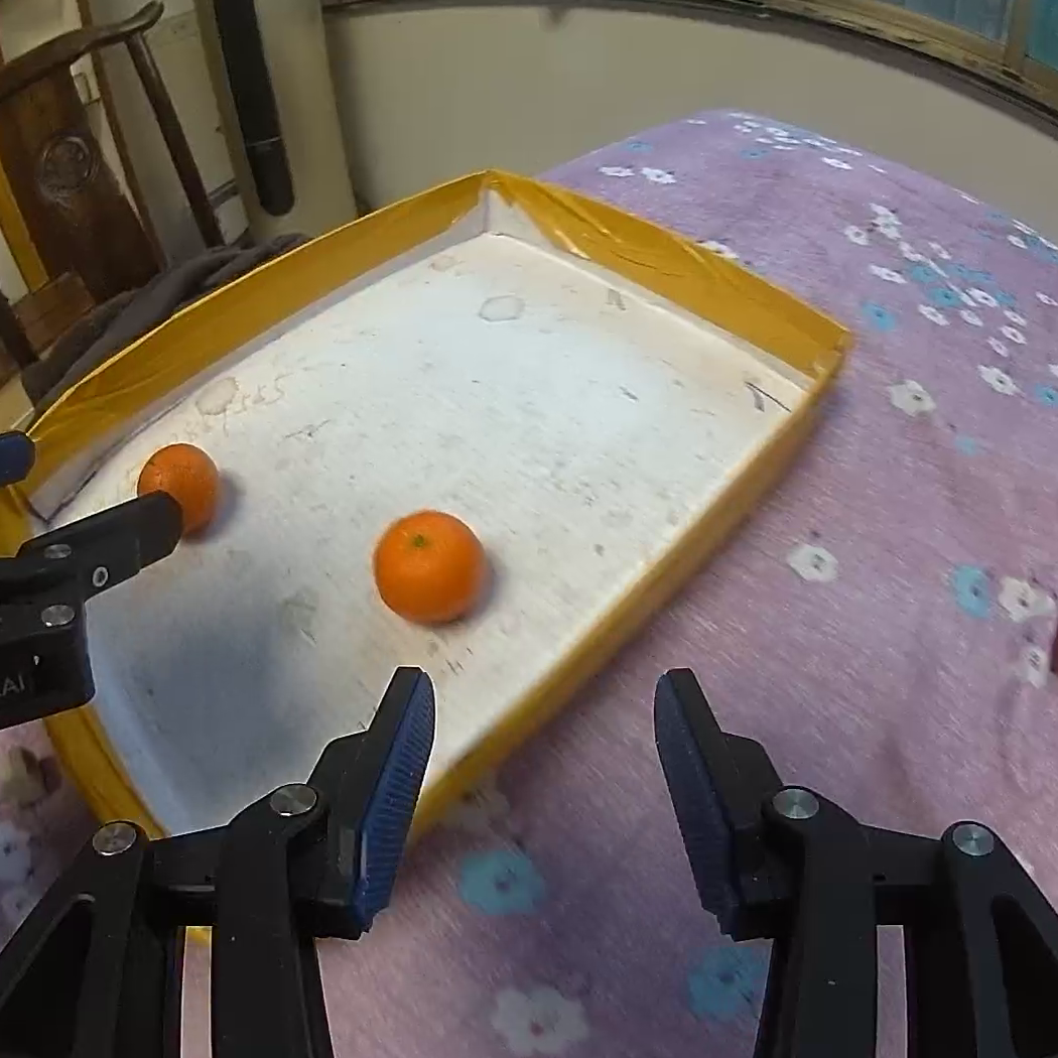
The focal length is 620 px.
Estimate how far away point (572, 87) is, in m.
1.22
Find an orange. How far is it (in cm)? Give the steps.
Pixel: (427, 557)
Opposite edges: (373, 567), (486, 567)
Size in pixels = 486 - 373 = 113 px
Real size ≈ 3.5 cm
Distance = focal length · real size / size in pixels = 620 · 3.5 / 113 = 19.2 cm
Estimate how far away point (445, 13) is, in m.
1.21
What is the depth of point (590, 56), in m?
1.13
